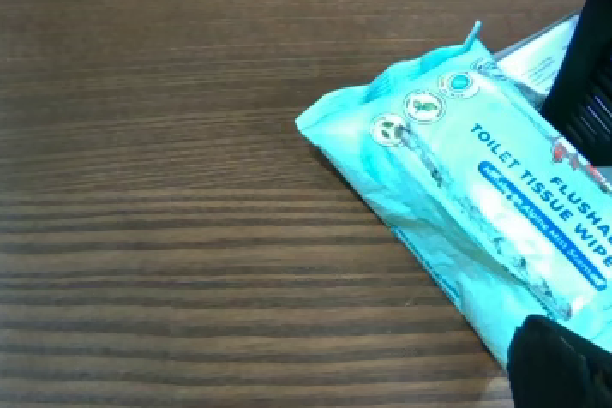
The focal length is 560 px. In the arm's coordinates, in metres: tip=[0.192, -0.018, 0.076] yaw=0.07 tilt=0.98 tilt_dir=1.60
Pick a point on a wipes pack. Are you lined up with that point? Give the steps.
Wipes pack: pixel (532, 244)
Spot straight below the gripper: (204, 404)
Error right in the image ≈ 0.099 m
Error up in the image ≈ 0.043 m
Image right, in the arm's axes = (cos(yaw), sin(yaw)) = (cos(0.07), sin(0.07)) = (0.998, 0.070)
Image up, in the arm's axes = (-sin(yaw), cos(yaw)) = (-0.070, 0.998)
Move = error right × image right + error up × image up = 0.099 × (0.998, 0.070) + 0.043 × (-0.070, 0.998) = (0.096, 0.050) m
Target = tip + move = (0.192, -0.018) + (0.096, 0.050) = (0.288, 0.032) m
Length of the move = √(0.096² + 0.050²) = 0.108 m
Lined up (within 0.02 m)? 0.108 ≥ 0.02, so no
